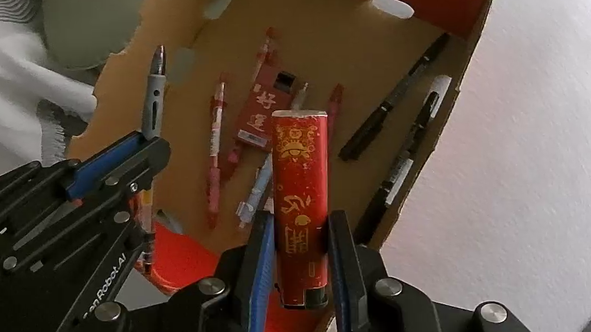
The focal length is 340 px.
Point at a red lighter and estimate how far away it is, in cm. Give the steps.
Location: (301, 181)
Edge pixels: (274, 210), (328, 208)
Apparent span = sqrt((328 - 274)**2 + (210 - 208)**2) = 54 px
True span ~ 1.8 cm
Distance from the camera = focal length * true span / apparent span = 340 * 1.8 / 54 = 11.3 cm
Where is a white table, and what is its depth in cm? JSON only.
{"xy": [576, 87], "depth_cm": 23.1}
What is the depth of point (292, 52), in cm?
29.0
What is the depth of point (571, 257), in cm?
20.9
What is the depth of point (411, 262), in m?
0.24
